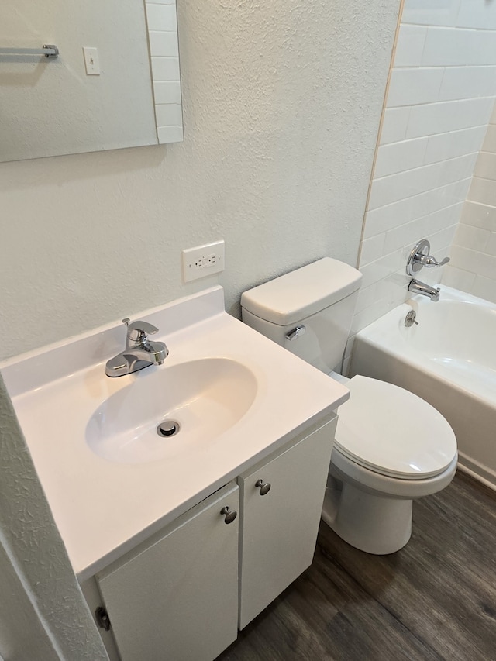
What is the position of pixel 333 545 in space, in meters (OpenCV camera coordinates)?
(0.30, 0.75, 1.53)

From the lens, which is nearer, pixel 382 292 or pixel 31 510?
pixel 31 510

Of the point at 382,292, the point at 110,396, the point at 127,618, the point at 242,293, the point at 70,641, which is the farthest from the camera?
the point at 382,292

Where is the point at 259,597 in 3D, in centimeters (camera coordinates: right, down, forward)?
(3, 73, 119)

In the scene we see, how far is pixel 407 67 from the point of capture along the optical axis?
4.50 ft

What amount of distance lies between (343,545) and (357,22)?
63.5 inches

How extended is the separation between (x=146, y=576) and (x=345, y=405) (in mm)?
855

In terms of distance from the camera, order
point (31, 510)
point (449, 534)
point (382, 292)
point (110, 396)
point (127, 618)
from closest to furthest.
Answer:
point (31, 510) < point (127, 618) < point (110, 396) < point (449, 534) < point (382, 292)

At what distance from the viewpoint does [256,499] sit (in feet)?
3.13

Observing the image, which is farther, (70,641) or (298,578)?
(298,578)

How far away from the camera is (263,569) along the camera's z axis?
1.14 metres

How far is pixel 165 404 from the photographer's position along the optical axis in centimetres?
110

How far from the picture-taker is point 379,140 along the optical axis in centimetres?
144

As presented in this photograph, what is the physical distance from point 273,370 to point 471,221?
1563mm

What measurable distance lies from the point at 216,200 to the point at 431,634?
1.39 meters

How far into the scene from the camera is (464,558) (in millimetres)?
1486

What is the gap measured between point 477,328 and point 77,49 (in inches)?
78.9

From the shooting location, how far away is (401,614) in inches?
52.8

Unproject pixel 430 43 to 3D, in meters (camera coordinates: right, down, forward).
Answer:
(0.58, -0.91, 1.39)

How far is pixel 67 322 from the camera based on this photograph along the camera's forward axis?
1.00 meters

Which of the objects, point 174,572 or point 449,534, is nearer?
point 174,572

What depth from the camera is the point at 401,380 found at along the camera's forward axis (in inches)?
71.4

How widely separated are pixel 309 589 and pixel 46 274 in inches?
48.2
